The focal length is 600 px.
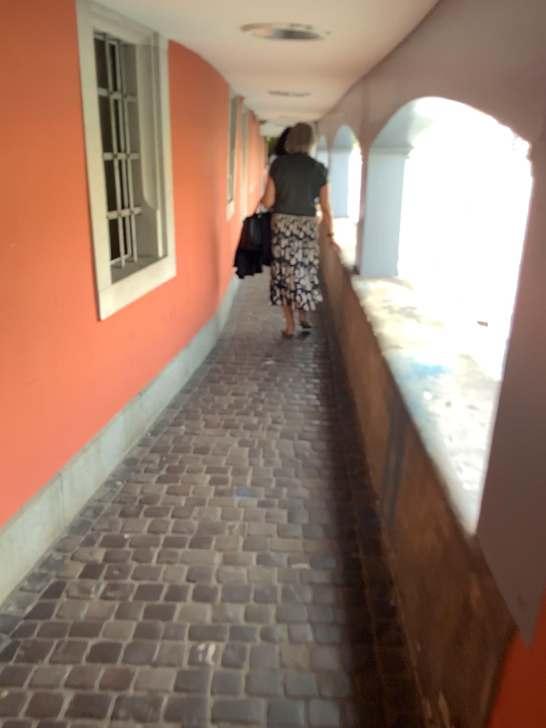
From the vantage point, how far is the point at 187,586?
83.3 inches

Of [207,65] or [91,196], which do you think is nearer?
[91,196]

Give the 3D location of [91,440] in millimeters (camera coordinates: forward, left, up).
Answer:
(2580, 778, -365)

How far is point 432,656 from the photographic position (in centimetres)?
160

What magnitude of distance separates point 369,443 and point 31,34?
217cm

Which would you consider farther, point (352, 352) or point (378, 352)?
point (352, 352)

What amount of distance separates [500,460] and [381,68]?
8.88ft

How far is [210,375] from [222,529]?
1.72 m

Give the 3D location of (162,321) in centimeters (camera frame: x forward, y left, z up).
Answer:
(342, 63, 20)

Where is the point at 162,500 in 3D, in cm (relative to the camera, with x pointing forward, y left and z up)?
(261, 48, -63)

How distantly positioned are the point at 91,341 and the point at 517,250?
184 cm

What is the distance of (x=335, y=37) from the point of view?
2824mm

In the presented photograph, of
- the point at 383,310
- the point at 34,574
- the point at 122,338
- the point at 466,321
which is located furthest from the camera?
the point at 383,310

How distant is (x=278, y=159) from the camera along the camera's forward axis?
4465mm

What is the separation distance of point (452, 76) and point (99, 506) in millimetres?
2092

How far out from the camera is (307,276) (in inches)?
182

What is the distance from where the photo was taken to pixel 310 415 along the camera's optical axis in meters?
3.48

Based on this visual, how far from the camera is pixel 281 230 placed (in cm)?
458

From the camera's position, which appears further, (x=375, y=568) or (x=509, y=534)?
(x=375, y=568)

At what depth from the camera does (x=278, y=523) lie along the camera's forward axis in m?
2.48

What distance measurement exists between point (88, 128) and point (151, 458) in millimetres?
1528

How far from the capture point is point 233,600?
2057mm

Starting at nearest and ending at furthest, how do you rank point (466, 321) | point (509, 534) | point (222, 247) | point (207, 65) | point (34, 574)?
point (509, 534)
point (34, 574)
point (466, 321)
point (207, 65)
point (222, 247)
